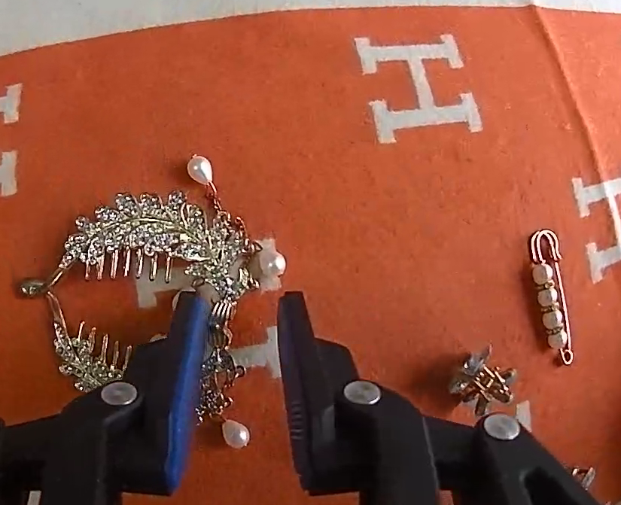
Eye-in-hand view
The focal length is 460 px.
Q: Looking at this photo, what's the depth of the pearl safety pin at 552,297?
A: around 15.7 cm
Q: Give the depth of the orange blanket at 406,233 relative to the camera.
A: around 15.6 cm
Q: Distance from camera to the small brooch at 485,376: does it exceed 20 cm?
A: nope
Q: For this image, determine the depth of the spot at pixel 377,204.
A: around 15.6 cm
